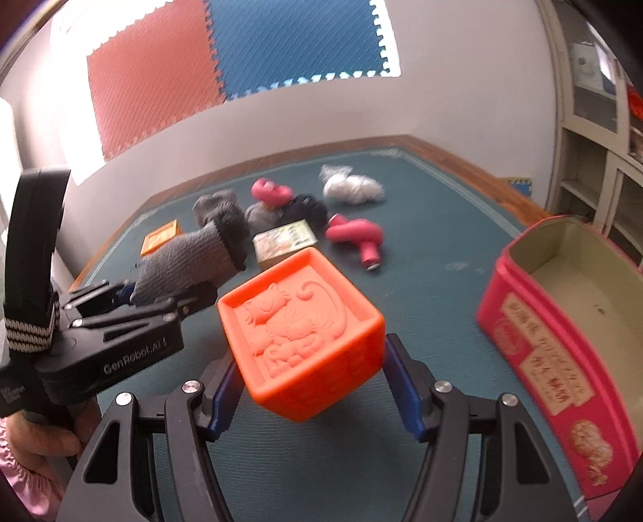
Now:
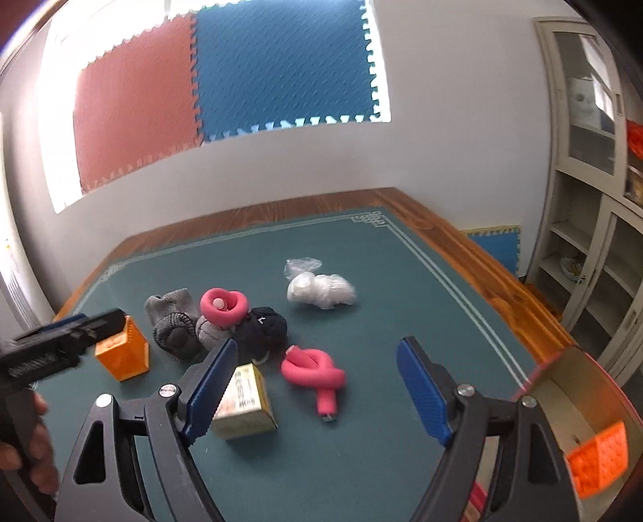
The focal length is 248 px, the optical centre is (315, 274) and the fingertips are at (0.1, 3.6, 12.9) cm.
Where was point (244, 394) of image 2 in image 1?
[299, 237]
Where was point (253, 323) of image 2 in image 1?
[298, 204]
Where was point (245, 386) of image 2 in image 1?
[299, 232]
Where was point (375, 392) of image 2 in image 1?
[409, 252]
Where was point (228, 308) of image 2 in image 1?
[276, 191]
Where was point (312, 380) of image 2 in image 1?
[355, 233]
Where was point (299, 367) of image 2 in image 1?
[343, 225]
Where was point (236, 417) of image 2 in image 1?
[294, 253]
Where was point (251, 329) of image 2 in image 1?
[296, 209]
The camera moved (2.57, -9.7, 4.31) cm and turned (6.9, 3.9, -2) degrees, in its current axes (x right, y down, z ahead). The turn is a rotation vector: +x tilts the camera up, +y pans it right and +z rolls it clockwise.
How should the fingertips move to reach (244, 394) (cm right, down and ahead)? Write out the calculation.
Same point in image 1: (299, 237)
Lens distortion: too large to triangulate
Depth by eye ~ 16.6 cm
Right of the camera ~ -5.4 cm
Down from the camera ~ 9.1 cm
Offset = (right, down, depth) - fingertips = (-5.4, 9.1, 16.6) - (0.1, 3.6, 12.9) = (-5.5, 5.5, 3.7) cm
Is that point where the fingertips would close? no
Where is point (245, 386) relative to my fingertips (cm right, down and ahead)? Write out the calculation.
Same point in image 1: (299, 232)
Lens distortion: too large to triangulate
Depth by eye ~ 17.2 cm
Right of the camera ~ -5.4 cm
Down from the camera ~ 8.7 cm
Offset = (right, down, depth) - fingertips = (-5.4, 8.7, 17.2) - (0.1, 3.6, 12.9) = (-5.5, 5.1, 4.3) cm
Is that point where the fingertips would close? no
